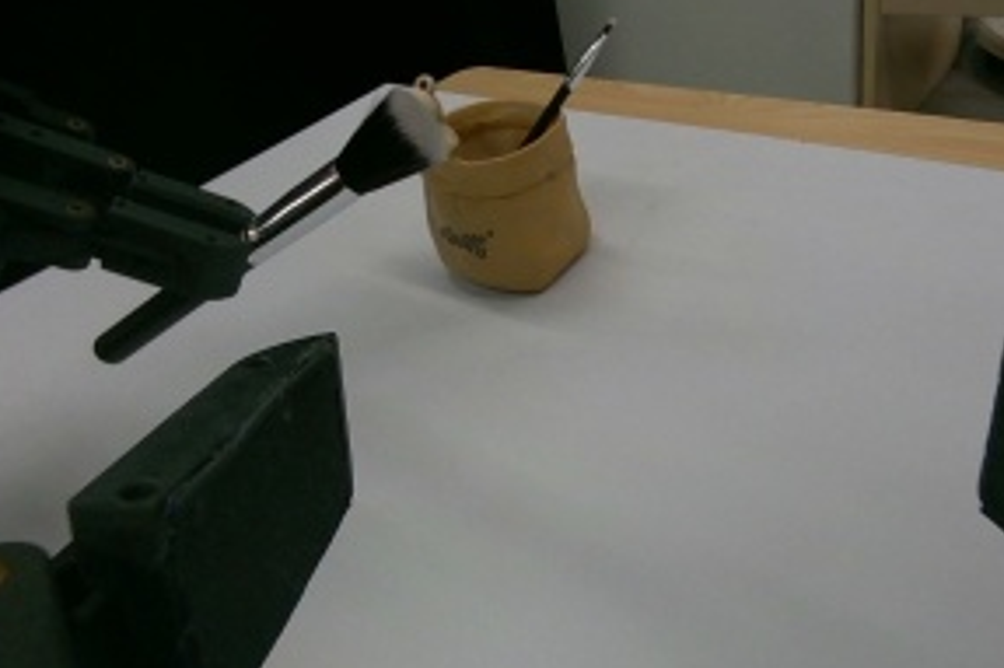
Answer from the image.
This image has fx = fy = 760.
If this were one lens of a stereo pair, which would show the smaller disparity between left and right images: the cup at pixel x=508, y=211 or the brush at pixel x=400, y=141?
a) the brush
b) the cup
b
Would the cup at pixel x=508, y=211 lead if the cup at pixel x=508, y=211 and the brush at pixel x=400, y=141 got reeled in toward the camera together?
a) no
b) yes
a
